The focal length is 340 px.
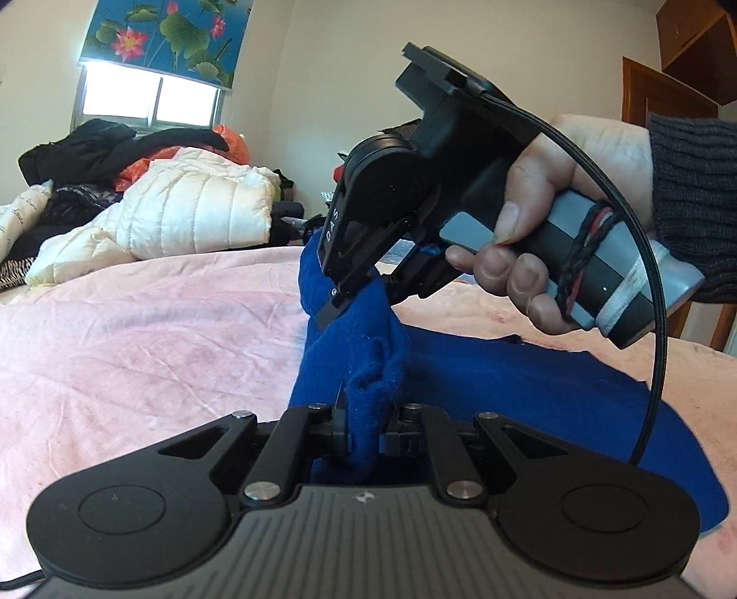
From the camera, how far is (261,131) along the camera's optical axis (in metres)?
2.49

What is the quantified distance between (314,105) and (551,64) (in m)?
1.79

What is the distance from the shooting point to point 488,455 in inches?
3.04

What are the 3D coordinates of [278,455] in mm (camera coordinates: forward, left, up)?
(70, 19, -34)

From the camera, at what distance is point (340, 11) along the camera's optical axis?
2.01 m

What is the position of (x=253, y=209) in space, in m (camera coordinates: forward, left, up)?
(0.521, 0.179, 0.155)

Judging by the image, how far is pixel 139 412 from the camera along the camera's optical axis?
0.586 ft

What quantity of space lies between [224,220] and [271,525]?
52.7cm

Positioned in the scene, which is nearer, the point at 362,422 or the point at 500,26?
the point at 362,422

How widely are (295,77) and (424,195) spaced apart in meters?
2.88

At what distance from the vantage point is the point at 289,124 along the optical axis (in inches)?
96.85

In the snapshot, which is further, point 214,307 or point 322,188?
point 322,188

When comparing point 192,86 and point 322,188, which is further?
point 322,188

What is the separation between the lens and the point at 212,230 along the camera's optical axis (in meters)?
0.50

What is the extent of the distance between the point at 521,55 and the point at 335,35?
1425 millimetres

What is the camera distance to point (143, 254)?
47.8 cm

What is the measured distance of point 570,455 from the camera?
6.3cm

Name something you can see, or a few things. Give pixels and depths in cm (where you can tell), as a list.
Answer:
- white puffer jacket (198,207): 49.6 cm
- wooden door (668,93)
- dark blue knit garment (506,381)
- pink bedspread (137,332): 25.9 cm
